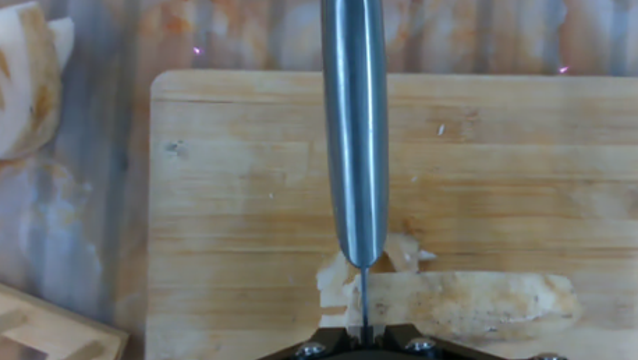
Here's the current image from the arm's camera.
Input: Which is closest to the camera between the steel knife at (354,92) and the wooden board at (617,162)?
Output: steel knife
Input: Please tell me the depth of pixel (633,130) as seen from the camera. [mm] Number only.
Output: 339
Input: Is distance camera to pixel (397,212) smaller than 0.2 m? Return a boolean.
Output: False
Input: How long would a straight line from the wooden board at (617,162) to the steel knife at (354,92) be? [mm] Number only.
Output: 240
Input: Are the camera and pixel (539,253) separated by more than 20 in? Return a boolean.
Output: False
